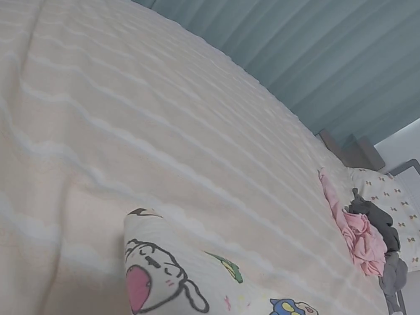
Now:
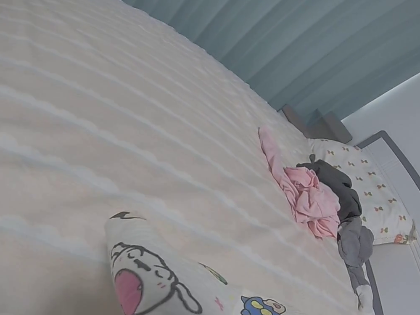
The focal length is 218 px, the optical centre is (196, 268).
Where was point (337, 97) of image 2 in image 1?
[371, 123]
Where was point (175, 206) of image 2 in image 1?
[301, 275]
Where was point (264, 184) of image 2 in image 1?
[334, 234]
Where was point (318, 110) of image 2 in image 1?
[352, 135]
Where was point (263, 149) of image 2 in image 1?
[326, 195]
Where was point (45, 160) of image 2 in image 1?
[230, 246]
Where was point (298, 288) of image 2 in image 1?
out of view
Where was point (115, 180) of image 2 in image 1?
[271, 259]
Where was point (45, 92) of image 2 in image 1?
[198, 163]
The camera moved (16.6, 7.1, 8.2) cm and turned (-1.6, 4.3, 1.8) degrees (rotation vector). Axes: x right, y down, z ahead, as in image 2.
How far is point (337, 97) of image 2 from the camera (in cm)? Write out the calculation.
In image 1: (371, 123)
Lens distortion: too large to triangulate
Depth by eye ≈ 110.5 cm
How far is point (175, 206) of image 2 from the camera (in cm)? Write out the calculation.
In image 1: (301, 275)
Lens distortion: too large to triangulate
Depth by eye ≈ 25.5 cm
